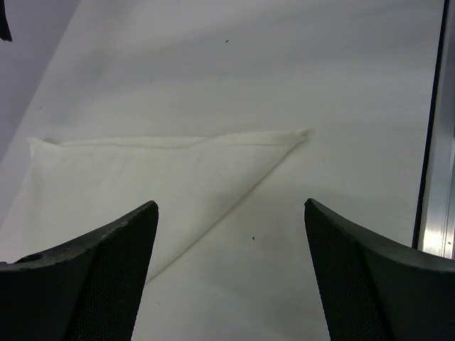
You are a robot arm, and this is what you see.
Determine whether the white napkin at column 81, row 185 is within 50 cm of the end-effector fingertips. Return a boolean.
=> true
